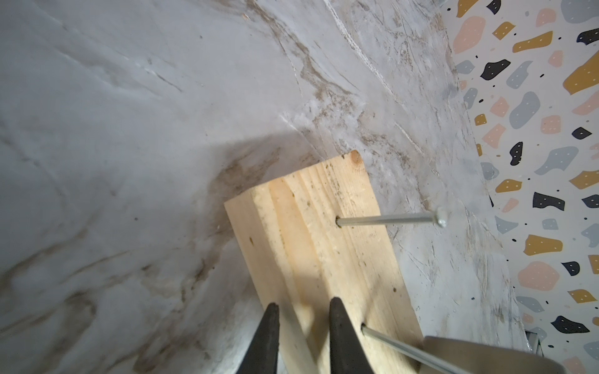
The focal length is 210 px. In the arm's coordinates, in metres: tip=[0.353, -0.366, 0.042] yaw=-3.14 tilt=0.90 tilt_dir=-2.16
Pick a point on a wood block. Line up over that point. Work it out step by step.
Wood block: at (313, 261)
Going straight down, the gripper lands at: (295, 313)
Gap right in the image ≈ 0.002 m
Gap up in the image ≈ 0.021 m
Image right, in the arm's axes = (cos(yaw), sin(yaw)) = (cos(-3.14), sin(-3.14)) = (-1.000, -0.002)
Image up, in the arm's axes = (-sin(yaw), cos(yaw)) = (0.002, -1.000)
Move = gap right × image right + gap up × image up = 0.002 × (-1.000, -0.002) + 0.021 × (0.002, -1.000) = (-0.002, -0.021) m
Goal = tip + move = (0.353, -0.366) + (-0.002, -0.021) = (0.351, -0.387) m
Distance to move = √((-0.002)² + (-0.021)²) = 0.021 m
Lined up before moving (within 0.02 m)? 0.021 ≥ 0.02, so no
